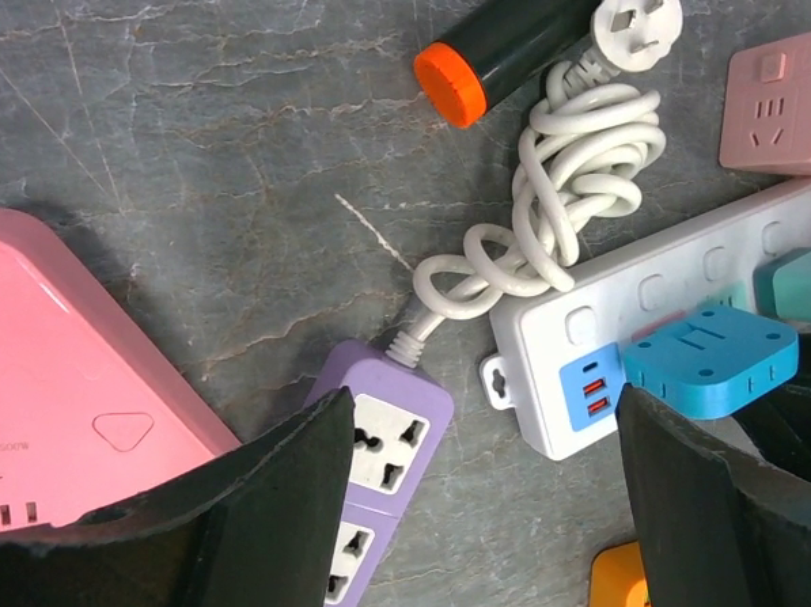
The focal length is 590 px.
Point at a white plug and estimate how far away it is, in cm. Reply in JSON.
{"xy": [639, 26], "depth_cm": 22.7}
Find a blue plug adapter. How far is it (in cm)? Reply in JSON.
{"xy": [715, 360], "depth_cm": 24.2}
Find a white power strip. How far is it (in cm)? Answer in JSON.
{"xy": [682, 270], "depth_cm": 28.3}
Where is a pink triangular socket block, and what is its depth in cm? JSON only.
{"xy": [63, 420], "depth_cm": 17.3}
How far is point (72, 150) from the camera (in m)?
0.194
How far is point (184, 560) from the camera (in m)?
0.066
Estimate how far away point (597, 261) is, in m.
0.280
